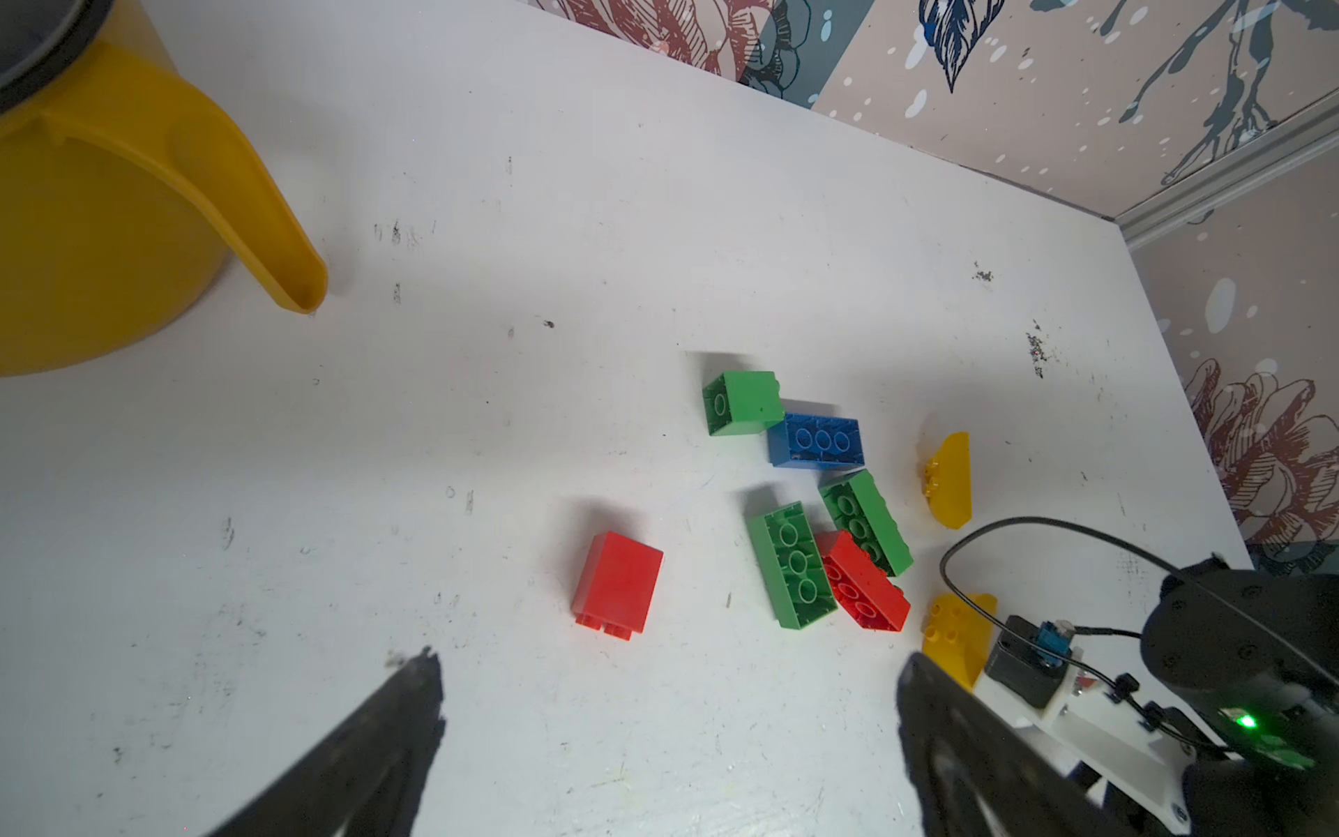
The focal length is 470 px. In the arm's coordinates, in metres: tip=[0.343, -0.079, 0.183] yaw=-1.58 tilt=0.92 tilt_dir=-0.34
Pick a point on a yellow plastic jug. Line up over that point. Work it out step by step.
Yellow plastic jug: at (108, 217)
Where the gripper would land: (538, 638)
Gap right in the image ≈ -0.169 m
Gap up in the image ≈ 0.129 m
Image right, in the arm's axes = (cos(yaw), sin(yaw)) = (cos(-1.58), sin(-1.58)) = (-0.009, -1.000)
Image up, in the arm's axes = (-sin(yaw), cos(yaw)) = (1.000, -0.009)
Move = gap right × image right + gap up × image up = -0.169 × (-0.009, -1.000) + 0.129 × (1.000, -0.009) = (0.131, 0.168) m
New position = tip + move = (0.343, -0.079) + (0.131, 0.168) = (0.474, 0.089) m
Distance to move = √(0.131² + 0.168²) = 0.213 m
Lined up to begin with (within 0.02 m)? 0.213 ≥ 0.02, so no
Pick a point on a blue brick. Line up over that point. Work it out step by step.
Blue brick: at (814, 441)
Where the gripper would land: (538, 638)
Gap right in the image ≈ 0.168 m
Gap up in the image ≈ 0.111 m
Image right, in the arm's axes = (cos(yaw), sin(yaw)) = (cos(-1.58), sin(-1.58)) = (-0.009, -1.000)
Image up, in the arm's axes = (-sin(yaw), cos(yaw)) = (1.000, -0.009)
Move = gap right × image right + gap up × image up = 0.168 × (-0.009, -1.000) + 0.111 × (1.000, -0.009) = (0.109, -0.169) m
New position = tip + move = (0.343, -0.079) + (0.109, -0.169) = (0.452, -0.248) m
Distance to move = √(0.109² + (-0.169)²) = 0.201 m
Lined up to begin with (within 0.02 m)? 0.201 ≥ 0.02, so no
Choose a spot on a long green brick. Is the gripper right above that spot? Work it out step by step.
Long green brick: at (789, 566)
Where the gripper would land: (538, 638)
Gap right in the image ≈ 0.142 m
Gap up in the image ≈ 0.035 m
Image right, in the arm's axes = (cos(yaw), sin(yaw)) = (cos(-1.58), sin(-1.58)) = (-0.009, -1.000)
Image up, in the arm's axes = (-sin(yaw), cos(yaw)) = (1.000, -0.009)
Move = gap right × image right + gap up × image up = 0.142 × (-0.009, -1.000) + 0.035 × (1.000, -0.009) = (0.034, -0.142) m
New position = tip + move = (0.343, -0.079) + (0.034, -0.142) = (0.377, -0.221) m
Distance to move = √(0.034² + (-0.142)²) = 0.146 m
Lined up (within 0.02 m)? 0.146 ≥ 0.02, so no
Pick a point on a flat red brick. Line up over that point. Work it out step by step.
Flat red brick: at (863, 580)
Where the gripper would land: (538, 638)
Gap right in the image ≈ 0.187 m
Gap up in the image ≈ 0.028 m
Image right, in the arm's axes = (cos(yaw), sin(yaw)) = (cos(-1.58), sin(-1.58)) = (-0.009, -1.000)
Image up, in the arm's axes = (-sin(yaw), cos(yaw)) = (1.000, -0.009)
Move = gap right × image right + gap up × image up = 0.187 × (-0.009, -1.000) + 0.028 × (1.000, -0.009) = (0.026, -0.187) m
New position = tip + move = (0.343, -0.079) + (0.026, -0.187) = (0.369, -0.266) m
Distance to move = √(0.026² + (-0.187)²) = 0.189 m
Lined up to begin with (within 0.02 m)? 0.189 ≥ 0.02, so no
